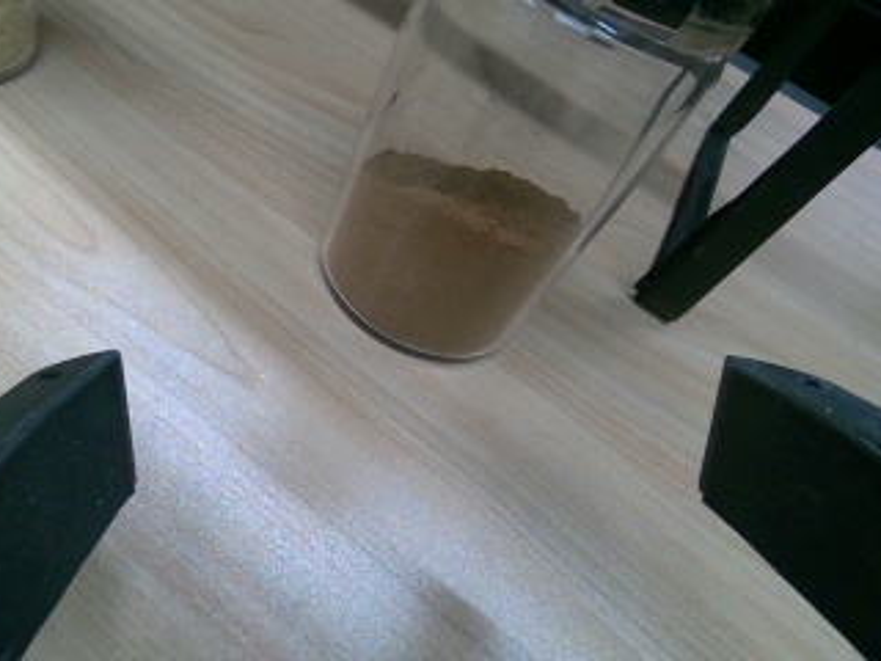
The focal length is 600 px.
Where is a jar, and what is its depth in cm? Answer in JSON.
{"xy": [540, 92], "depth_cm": 10.2}
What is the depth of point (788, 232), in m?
0.274
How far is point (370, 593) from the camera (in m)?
0.108
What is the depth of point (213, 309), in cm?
13.8
